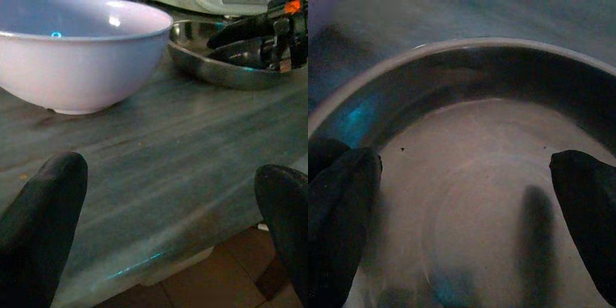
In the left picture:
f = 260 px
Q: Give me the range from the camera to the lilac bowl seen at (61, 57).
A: 0.146 m
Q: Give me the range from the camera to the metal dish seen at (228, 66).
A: 0.254 m
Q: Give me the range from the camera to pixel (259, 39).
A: 0.268 m
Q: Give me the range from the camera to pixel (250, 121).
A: 0.234 m
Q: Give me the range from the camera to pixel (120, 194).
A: 0.154 m
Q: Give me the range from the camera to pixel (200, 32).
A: 0.335 m
